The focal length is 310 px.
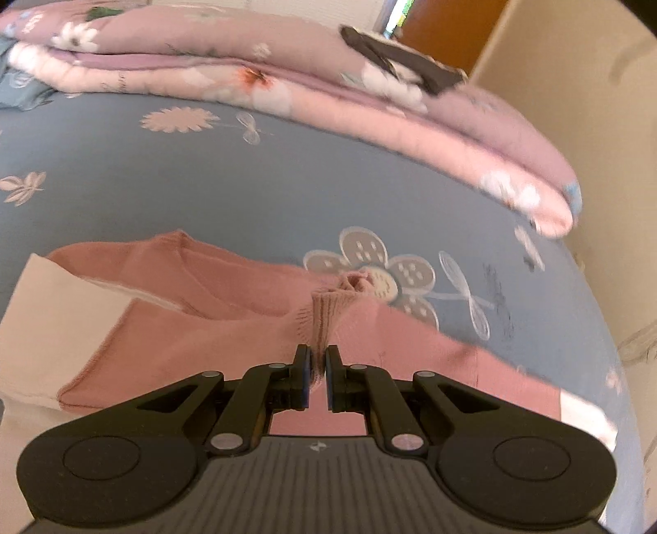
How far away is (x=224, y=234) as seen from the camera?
34.2cm

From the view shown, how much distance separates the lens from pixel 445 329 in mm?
356

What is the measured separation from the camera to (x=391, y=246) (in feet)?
1.384

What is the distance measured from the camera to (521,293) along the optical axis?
46.5cm

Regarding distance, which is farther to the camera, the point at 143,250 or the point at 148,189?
the point at 148,189

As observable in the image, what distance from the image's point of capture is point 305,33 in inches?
18.61

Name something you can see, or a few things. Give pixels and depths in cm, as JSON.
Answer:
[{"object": "pink garment", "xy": [214, 296], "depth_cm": 27.6}, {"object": "ribbed pink cuff", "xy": [322, 316], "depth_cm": 14.3}]

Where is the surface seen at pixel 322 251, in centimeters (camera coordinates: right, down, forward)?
(0.0, -3.9, 37.4)

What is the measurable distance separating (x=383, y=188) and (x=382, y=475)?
1.702 ft

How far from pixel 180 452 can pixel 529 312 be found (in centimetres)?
54.6

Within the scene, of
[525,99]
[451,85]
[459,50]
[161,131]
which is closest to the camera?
[161,131]

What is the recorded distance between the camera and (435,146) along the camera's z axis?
1.988ft

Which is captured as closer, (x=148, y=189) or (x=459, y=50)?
(x=148, y=189)

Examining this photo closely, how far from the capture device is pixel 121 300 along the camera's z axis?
0.786ft

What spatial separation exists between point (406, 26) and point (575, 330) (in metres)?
2.487

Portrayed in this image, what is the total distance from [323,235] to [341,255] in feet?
0.120

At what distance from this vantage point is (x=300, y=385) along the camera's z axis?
0.097 m

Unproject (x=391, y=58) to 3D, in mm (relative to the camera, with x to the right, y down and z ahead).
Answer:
(139, -451, 484)
